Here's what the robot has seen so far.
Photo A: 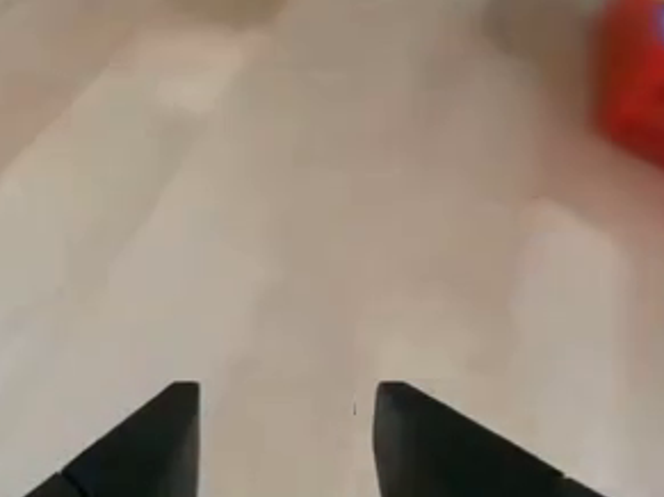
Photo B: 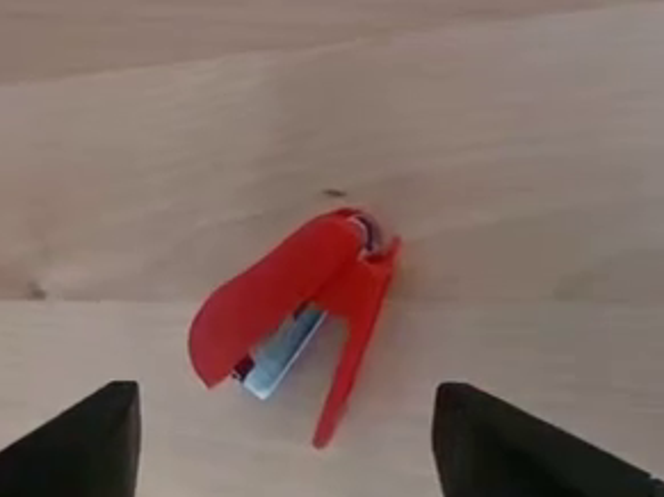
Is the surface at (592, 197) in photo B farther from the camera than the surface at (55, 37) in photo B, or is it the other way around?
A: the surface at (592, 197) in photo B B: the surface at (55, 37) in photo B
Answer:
B
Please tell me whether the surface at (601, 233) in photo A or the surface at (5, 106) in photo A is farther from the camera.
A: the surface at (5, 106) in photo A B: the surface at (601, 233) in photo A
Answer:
B
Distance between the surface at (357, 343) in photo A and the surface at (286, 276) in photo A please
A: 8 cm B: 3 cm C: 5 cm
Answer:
B
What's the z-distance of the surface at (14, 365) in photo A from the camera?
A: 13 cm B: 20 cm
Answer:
B
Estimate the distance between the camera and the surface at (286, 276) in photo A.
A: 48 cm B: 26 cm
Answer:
B
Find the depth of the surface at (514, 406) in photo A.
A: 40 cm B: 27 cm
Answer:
B
